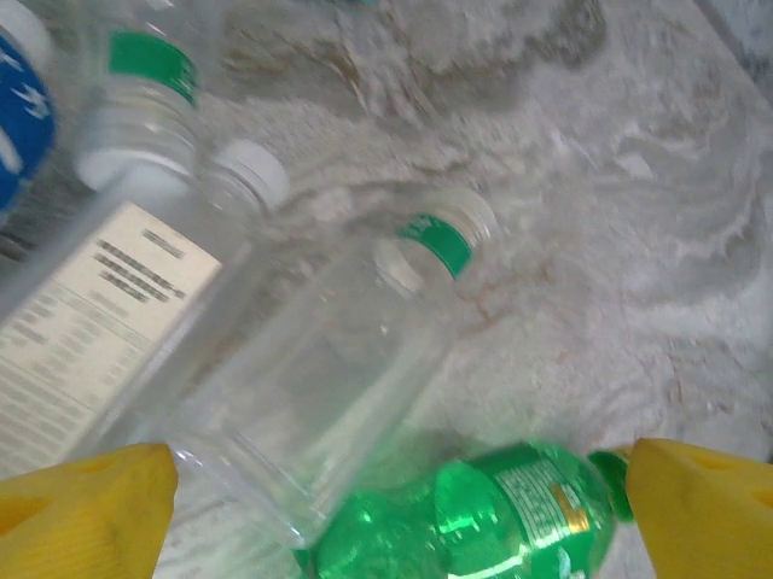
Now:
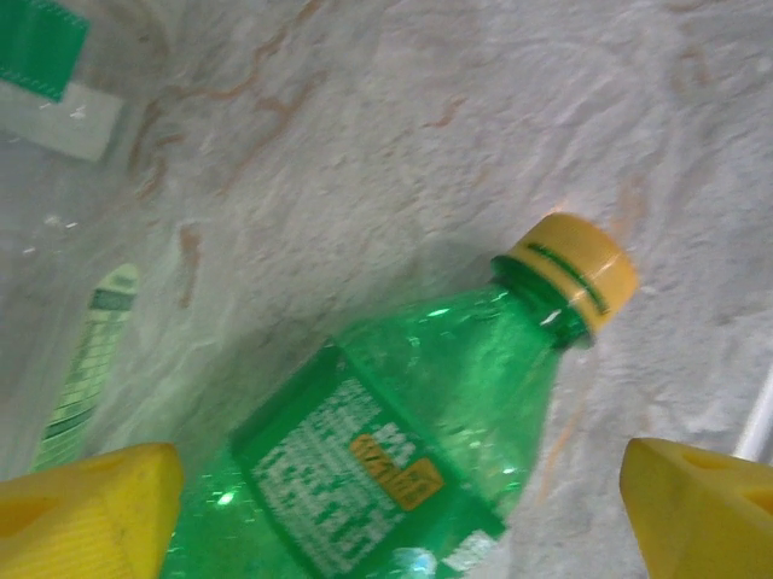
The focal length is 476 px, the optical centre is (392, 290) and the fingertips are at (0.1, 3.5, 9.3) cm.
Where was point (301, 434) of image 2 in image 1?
[522, 471]
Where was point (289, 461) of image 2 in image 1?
[517, 480]
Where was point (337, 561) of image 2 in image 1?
[536, 537]
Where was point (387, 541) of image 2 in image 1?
[559, 541]
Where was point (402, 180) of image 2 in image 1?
[532, 382]
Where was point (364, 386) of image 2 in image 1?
[554, 466]
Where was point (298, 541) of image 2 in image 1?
[521, 518]
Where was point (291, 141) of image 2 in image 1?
[486, 336]
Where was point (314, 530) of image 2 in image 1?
[529, 516]
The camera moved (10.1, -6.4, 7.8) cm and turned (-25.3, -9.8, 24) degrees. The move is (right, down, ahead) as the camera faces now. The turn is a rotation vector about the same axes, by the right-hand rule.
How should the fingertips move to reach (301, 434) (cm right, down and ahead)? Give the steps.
Same point in image 1: (522, 471)
Lens distortion: small
Corrected for the turn = (522, 471) rotated by (25.3, 9.8, -24) degrees = (628, 176)
Parallax in x = 628 − 301 = 327 px
Pixels from centre = 628 − 392 = 236 px
Depth = (focal length × move right − pixels from centre × move ahead) ÷ parallax = (476 × 10.1 − 236 × 7.8) ÷ 327 = (4807.6 − 1840.8) ÷ 327 = 2966.8 ÷ 327 = 9.1 cm
Right of the camera = (x − centre x) × depth ÷ focal length = (301 − 392) × 9.1 ÷ 476 = -1.7 cm
Down from the camera = (y − centre y) × depth ÷ focal length = (434 − 290) × 9.1 ÷ 476 = 2.8 cm
From the fingertips = (right, down, depth) − fingertips = (-1.7, 2.8, 9.1) − (0.1, 3.5, 9.3) = (-1.8, -0.7, -0.2) cm
Between the fingers? yes
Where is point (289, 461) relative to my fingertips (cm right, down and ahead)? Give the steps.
Same point in image 1: (517, 480)
Lens distortion: small
Corrected for the turn = (517, 480) rotated by (25.3, 9.8, -24) degrees = (625, 186)
Parallax in x = 625 − 289 = 336 px
Pixels from centre = 625 − 392 = 233 px
Depth = (focal length × move right − pixels from centre × move ahead) ÷ parallax = (476 × 10.1 − 233 × 7.8) ÷ 336 = (4807.6 − 1817.4) ÷ 336 = 2990.2 ÷ 336 = 8.9 cm
Right of the camera = (x − centre x) × depth ÷ focal length = (289 − 392) × 8.9 ÷ 476 = -1.9 cm
Down from the camera = (y − centre y) × depth ÷ focal length = (461 − 290) × 8.9 ÷ 476 = 3.2 cm
From the fingertips = (right, down, depth) − fingertips = (-1.9, 3.2, 8.9) − (0.1, 3.5, 9.3) = (-2.0, -0.3, -0.4) cm
Between the fingers? maybe
